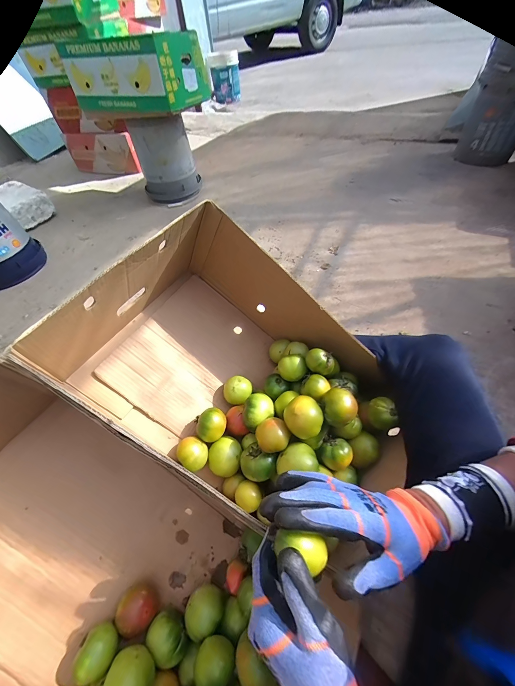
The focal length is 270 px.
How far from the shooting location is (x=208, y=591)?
0.417m

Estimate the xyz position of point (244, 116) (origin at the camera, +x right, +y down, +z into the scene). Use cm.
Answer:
(-10.1, -175.2, 208.1)

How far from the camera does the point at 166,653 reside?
1.217ft

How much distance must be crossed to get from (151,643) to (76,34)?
2.362 metres

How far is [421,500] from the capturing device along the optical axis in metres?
0.284

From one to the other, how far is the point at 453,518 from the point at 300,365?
0.296 metres

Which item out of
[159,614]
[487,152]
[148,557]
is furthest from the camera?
[487,152]

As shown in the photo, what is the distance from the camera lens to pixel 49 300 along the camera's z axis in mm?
1060

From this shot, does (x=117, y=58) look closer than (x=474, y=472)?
No

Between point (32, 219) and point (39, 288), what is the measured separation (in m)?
0.602

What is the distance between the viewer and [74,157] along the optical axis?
1860 mm

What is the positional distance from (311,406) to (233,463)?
17.4 centimetres

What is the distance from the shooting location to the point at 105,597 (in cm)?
41.4

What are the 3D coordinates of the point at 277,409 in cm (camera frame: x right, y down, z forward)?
(3.6, 12.2, 49.1)

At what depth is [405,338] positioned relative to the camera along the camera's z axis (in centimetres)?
49.7

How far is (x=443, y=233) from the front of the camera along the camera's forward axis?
3.574 ft

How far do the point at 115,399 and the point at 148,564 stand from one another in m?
0.279

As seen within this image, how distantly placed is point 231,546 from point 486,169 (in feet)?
6.688

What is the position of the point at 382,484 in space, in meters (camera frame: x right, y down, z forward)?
(0.204, 0.231, 0.440)

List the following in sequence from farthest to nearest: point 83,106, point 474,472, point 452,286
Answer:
point 83,106
point 452,286
point 474,472

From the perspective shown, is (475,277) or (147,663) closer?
(147,663)

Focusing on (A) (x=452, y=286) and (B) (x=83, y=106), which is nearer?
(A) (x=452, y=286)

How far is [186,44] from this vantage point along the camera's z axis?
1102 mm
